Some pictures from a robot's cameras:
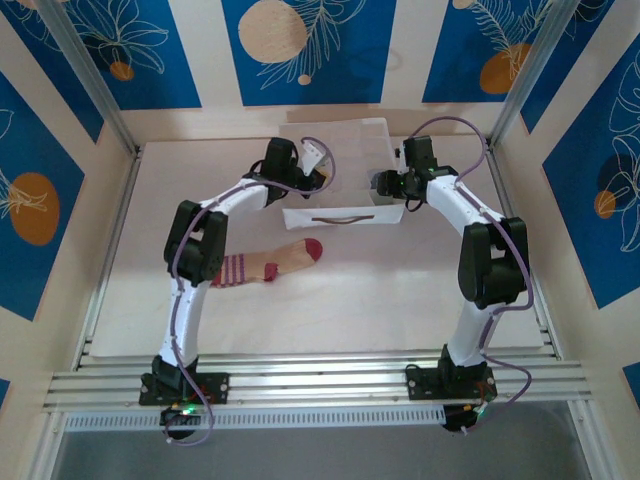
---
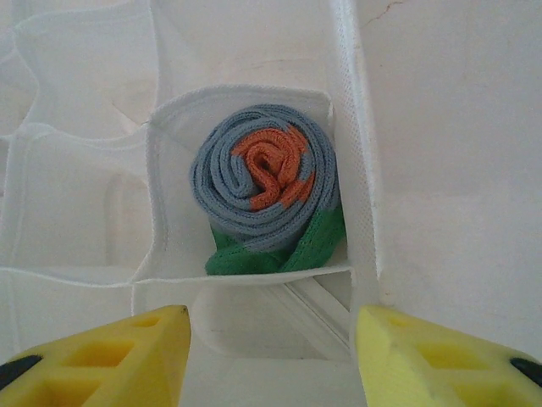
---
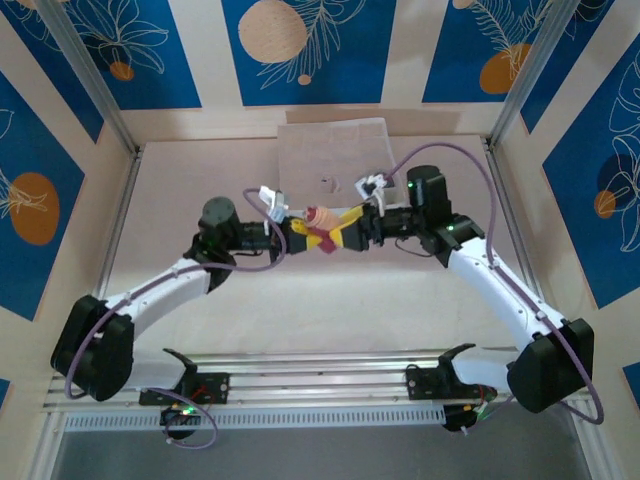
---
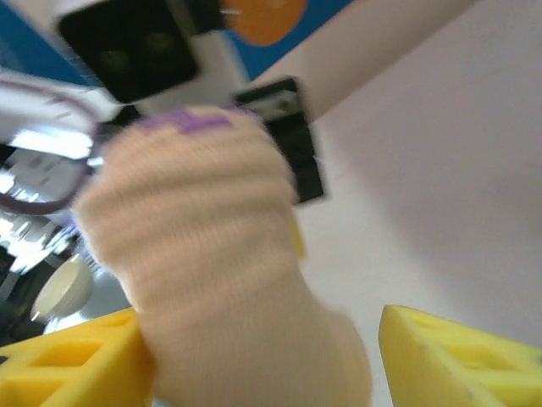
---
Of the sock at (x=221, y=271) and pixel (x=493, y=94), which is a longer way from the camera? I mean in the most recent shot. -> Pixel (x=493, y=94).
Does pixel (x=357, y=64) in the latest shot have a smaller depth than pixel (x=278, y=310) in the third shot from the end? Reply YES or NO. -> NO.
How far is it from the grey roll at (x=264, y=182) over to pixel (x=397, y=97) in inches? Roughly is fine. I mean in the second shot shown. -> 5 inches.
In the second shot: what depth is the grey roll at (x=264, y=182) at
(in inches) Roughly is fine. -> 5 inches.
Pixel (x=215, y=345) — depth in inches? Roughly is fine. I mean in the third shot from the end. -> 8 inches.
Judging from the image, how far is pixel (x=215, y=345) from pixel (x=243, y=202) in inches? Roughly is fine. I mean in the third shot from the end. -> 5 inches.
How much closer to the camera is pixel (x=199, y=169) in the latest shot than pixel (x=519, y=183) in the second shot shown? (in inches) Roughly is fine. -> 4 inches.
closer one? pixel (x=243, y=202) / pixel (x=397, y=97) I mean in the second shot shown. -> Pixel (x=243, y=202).
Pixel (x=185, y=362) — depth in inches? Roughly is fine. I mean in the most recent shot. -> 3 inches.
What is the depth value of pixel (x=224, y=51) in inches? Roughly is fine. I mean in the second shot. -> 9 inches.
